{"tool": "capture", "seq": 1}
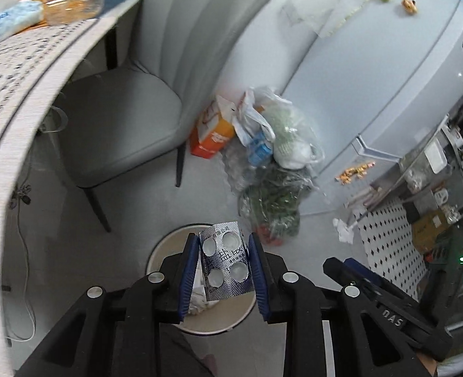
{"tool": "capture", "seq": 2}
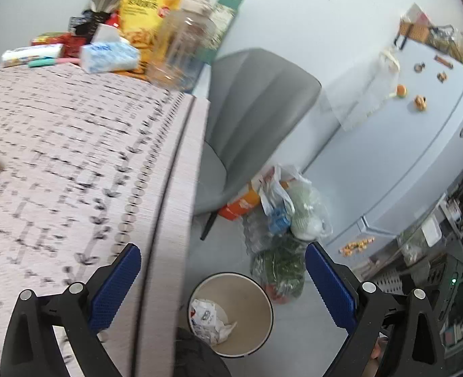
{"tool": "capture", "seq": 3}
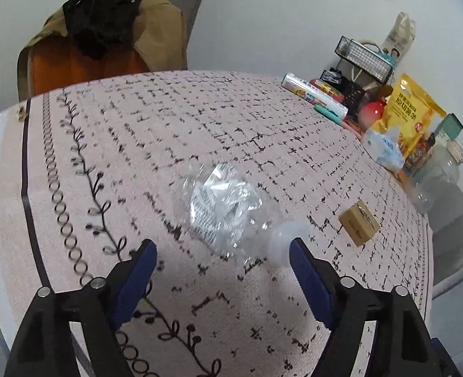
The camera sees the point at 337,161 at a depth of 0.335 m.
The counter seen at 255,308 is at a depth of 0.133 m.
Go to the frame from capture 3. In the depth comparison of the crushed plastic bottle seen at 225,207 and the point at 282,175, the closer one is the crushed plastic bottle seen at 225,207.
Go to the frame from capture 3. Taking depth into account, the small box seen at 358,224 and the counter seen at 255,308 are 0.154 m apart.
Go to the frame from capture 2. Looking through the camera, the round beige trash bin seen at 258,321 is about 0.522 m away.
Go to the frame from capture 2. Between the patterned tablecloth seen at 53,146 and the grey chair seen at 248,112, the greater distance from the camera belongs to the grey chair.
